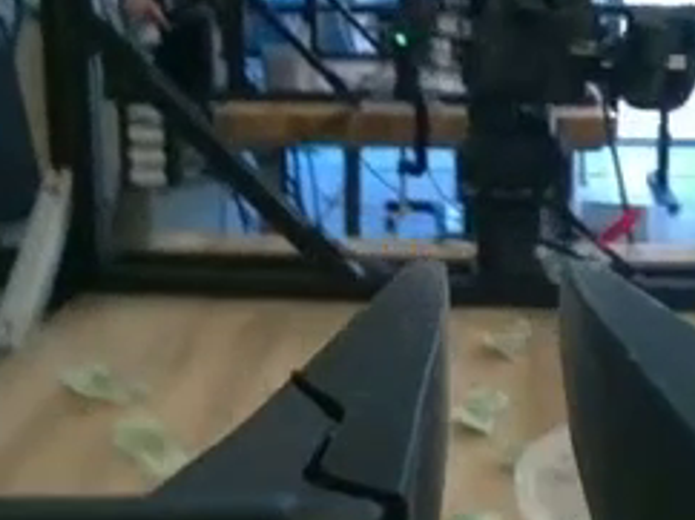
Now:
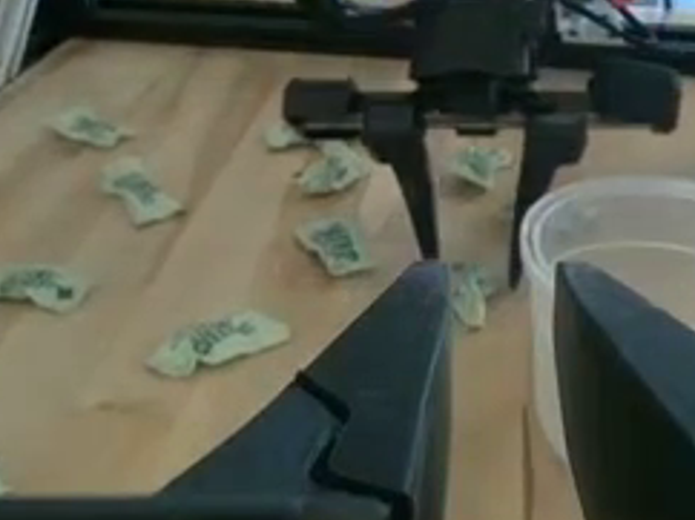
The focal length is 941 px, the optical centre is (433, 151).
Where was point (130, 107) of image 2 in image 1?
[142, 362]
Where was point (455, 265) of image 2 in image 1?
[458, 515]
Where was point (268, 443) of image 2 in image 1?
on the gripper
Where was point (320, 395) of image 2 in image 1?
on the gripper
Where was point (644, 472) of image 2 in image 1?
on the gripper
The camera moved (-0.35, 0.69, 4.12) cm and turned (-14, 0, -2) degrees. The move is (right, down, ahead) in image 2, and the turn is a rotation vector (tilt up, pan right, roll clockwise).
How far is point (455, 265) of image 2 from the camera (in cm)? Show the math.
Match in image 1: (458, 515)
Lens distortion: small
Without the rotation = (458, 515) rotated by (14, 0, 2) degrees = (448, 270)
Parallax in x = 448 - 455 = -7 px, too small to triangulate
Estimated depth ≈ 46.1 cm
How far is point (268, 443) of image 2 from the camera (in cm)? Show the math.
Match in image 1: it moves with the camera, so can't triangulate
Estimated depth ≈ 6.5 cm
